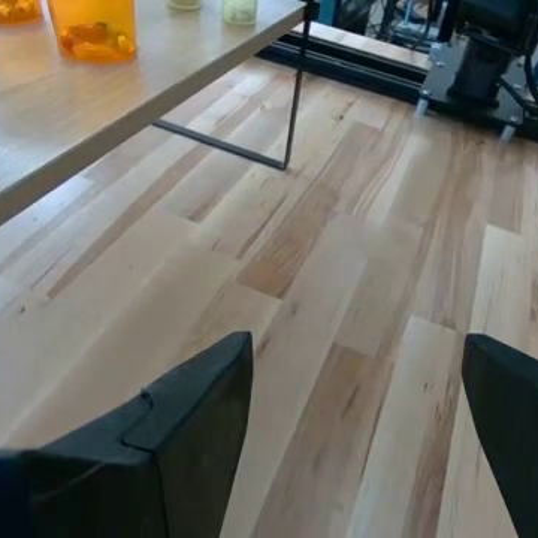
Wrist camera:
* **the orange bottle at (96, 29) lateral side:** left
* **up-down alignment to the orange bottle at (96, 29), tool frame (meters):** 0.088 up
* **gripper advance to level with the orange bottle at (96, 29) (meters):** 0.168
